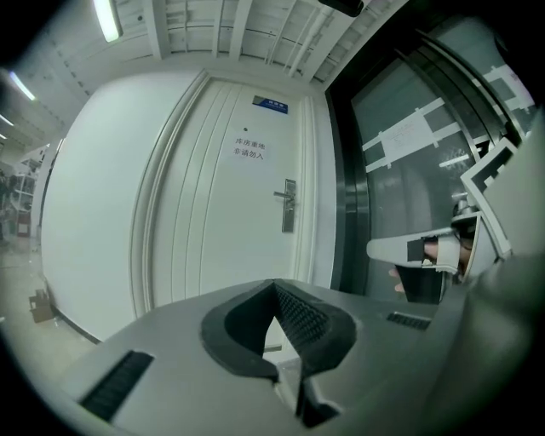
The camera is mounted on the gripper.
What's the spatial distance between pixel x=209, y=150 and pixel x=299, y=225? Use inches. 28 inches.
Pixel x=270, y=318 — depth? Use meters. 0.09 meters.
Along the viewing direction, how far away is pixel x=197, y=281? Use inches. 23 inches.
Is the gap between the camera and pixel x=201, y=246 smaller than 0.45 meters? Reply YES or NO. NO.
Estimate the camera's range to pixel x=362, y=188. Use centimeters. 78 centimeters.
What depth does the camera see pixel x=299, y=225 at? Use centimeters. 77 centimeters.
